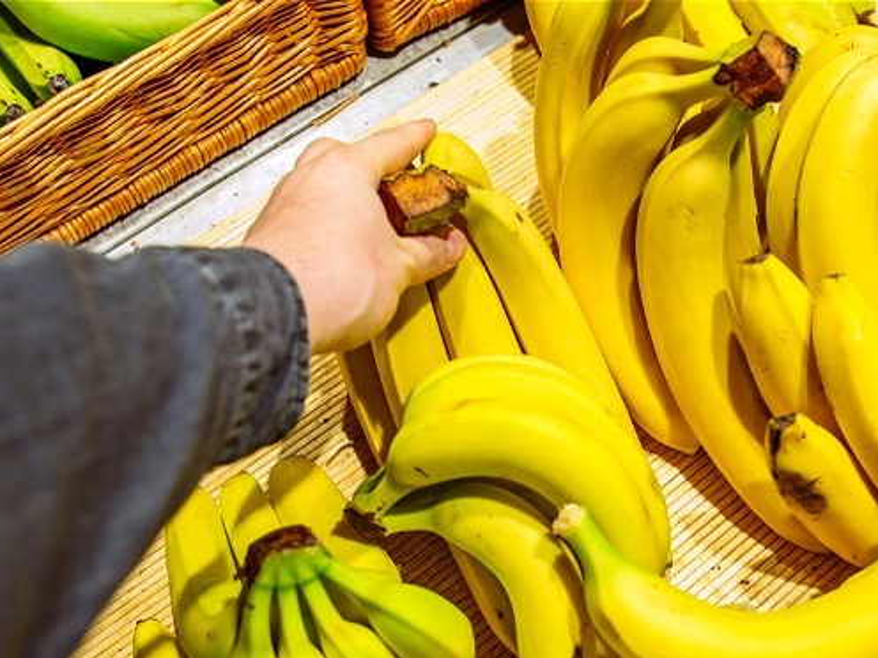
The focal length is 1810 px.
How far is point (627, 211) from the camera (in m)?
0.78
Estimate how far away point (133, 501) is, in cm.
55.2
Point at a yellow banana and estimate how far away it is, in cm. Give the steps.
Position in the image: (707, 315)
Edges: (675, 149), (781, 535)
Size in pixels = sqrt((781 - 675)**2 + (535 - 149)**2) = 400 px
Physical size ~ 17.0 cm
Distance = focal length * physical size / size in pixels = 1810 * 17.0 / 400 = 76.9 cm
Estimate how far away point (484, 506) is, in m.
0.72
